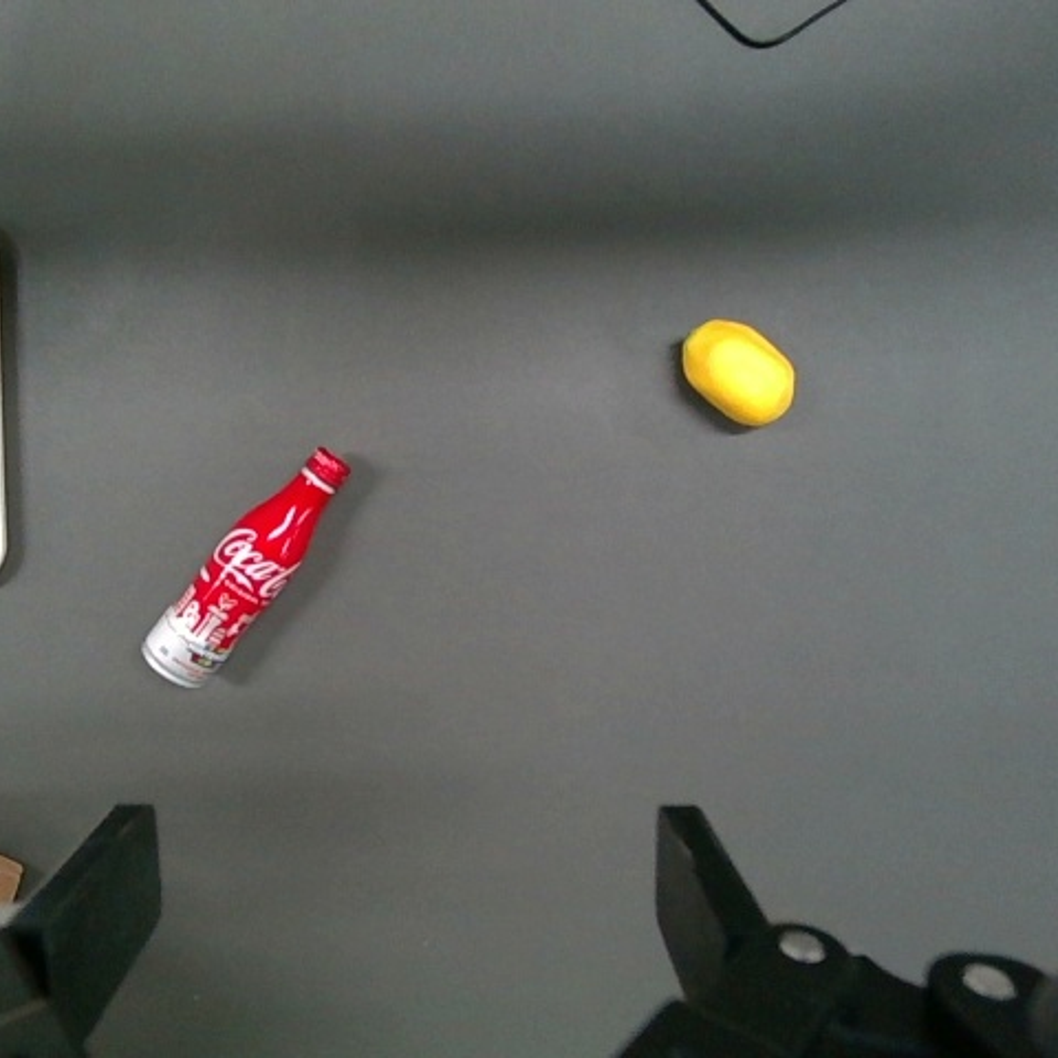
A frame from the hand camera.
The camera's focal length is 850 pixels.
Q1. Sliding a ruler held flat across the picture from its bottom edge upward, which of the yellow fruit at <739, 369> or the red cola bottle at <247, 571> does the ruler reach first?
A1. the red cola bottle

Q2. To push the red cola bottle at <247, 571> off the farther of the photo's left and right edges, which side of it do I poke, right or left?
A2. left

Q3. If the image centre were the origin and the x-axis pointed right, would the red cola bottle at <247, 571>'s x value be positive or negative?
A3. negative

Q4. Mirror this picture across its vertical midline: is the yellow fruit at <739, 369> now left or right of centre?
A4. left

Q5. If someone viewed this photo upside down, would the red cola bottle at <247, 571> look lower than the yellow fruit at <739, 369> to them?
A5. no

